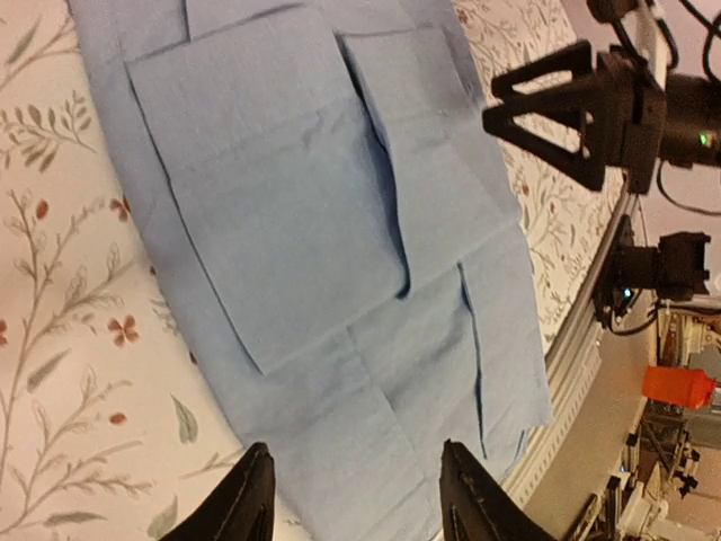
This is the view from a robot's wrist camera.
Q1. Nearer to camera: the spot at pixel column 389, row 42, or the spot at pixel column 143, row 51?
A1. The spot at pixel column 143, row 51

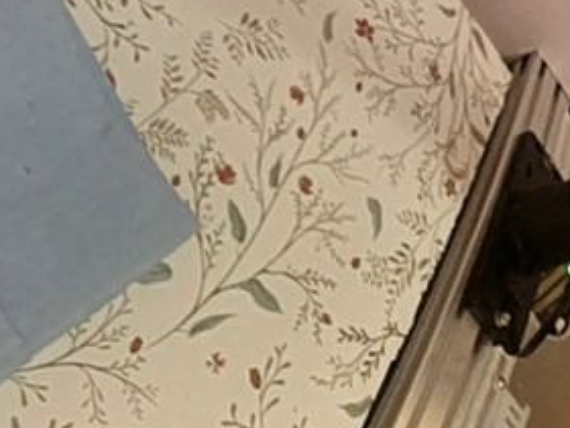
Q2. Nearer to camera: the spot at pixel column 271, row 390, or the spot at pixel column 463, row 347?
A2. The spot at pixel column 271, row 390

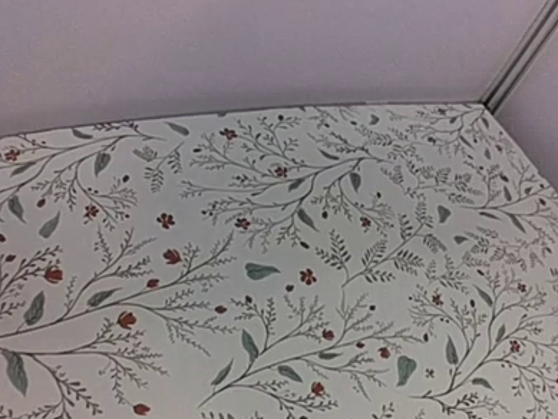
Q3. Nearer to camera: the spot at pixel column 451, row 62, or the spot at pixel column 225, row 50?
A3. The spot at pixel column 225, row 50

